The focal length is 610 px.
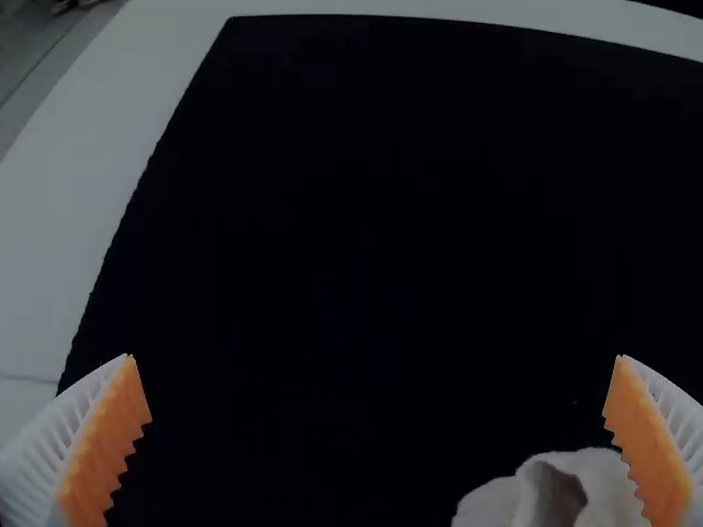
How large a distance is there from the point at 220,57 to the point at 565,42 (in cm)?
43.4

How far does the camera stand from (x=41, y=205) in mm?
449

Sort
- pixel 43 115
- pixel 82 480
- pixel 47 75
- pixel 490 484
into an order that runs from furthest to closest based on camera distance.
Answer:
pixel 47 75
pixel 43 115
pixel 490 484
pixel 82 480

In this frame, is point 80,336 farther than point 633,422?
Yes

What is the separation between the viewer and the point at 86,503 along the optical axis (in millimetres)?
87

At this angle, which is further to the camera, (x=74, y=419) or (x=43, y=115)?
(x=43, y=115)

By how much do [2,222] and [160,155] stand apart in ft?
0.545

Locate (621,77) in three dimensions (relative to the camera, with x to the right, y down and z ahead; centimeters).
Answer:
(29.1, -24.1, 65.1)

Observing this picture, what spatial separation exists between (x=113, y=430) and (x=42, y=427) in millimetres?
18

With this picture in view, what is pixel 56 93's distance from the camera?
0.589 m

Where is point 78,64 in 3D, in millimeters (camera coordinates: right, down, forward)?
(-394, -272, 642)

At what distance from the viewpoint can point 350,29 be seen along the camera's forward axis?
680 millimetres

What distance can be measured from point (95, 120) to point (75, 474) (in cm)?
55.7

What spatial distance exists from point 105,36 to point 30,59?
220.3 centimetres

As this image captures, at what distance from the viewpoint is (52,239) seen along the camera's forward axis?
1.383 feet

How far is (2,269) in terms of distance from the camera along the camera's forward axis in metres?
0.401

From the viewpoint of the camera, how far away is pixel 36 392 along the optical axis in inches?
13.03

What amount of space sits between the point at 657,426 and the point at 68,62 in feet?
9.022

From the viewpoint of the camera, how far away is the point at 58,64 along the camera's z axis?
86.53 inches

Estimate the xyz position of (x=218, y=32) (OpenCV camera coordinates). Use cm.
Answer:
(-20.9, -30.5, 68.3)

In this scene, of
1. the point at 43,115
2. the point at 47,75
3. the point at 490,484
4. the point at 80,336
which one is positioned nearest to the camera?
the point at 490,484

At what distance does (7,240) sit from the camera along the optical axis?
422 millimetres

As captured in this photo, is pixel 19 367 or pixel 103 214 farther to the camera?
pixel 103 214
